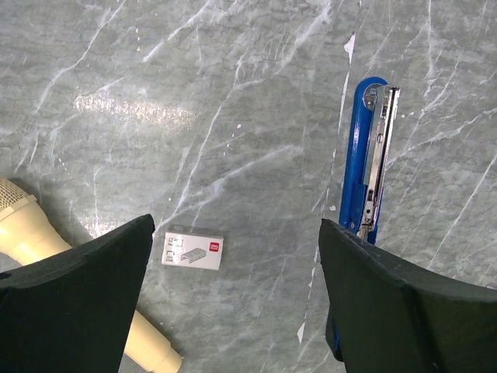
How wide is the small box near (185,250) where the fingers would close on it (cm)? Roughly 3.0 cm.
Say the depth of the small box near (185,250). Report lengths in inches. Roughly 11.1 in.
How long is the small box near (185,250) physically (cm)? Roughly 5.4 cm.
